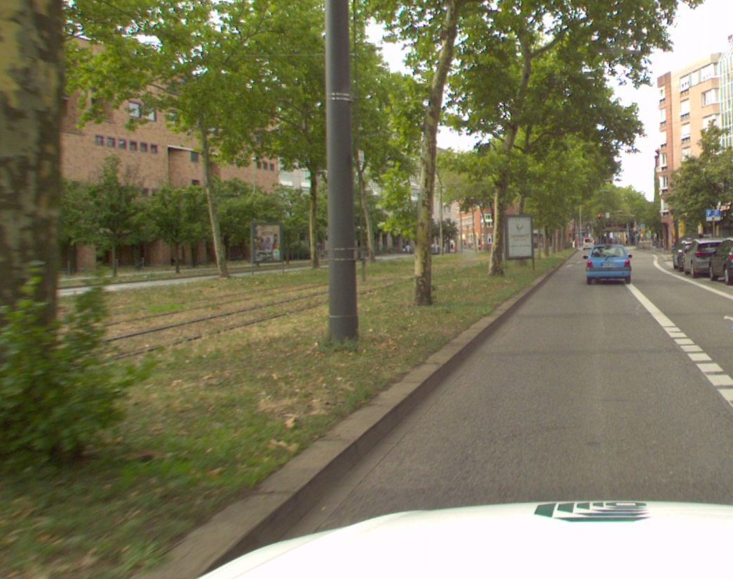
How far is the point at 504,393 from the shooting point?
271 inches

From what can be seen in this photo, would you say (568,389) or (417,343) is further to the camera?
(417,343)

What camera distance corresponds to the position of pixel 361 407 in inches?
240

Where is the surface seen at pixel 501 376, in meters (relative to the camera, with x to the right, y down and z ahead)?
(1.54, 0.99, 7.77)

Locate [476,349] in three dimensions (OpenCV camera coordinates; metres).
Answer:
(1.57, 0.85, 9.77)

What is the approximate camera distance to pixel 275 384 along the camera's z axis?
22.8 ft

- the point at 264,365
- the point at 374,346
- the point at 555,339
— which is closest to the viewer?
the point at 264,365

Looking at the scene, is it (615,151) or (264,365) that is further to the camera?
(615,151)

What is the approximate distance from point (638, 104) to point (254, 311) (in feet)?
76.4

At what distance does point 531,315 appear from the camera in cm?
1369

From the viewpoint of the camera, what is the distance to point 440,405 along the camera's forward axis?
6.57 meters

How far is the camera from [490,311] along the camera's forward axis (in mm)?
12833

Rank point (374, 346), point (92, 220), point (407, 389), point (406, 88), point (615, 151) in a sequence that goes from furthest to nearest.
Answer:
point (92, 220) > point (615, 151) > point (406, 88) > point (374, 346) > point (407, 389)

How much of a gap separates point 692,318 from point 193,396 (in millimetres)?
9058

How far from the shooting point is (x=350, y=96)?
956 centimetres

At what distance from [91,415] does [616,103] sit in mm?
31464

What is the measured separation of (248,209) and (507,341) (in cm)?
4693

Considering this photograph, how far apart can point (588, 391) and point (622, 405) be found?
68cm

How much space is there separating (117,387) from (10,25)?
2.11m

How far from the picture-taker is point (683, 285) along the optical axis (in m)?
20.3

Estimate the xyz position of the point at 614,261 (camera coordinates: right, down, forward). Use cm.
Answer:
(820, -85, 2168)

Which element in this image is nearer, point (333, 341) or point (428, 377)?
point (428, 377)

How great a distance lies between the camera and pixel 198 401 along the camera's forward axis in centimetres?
643
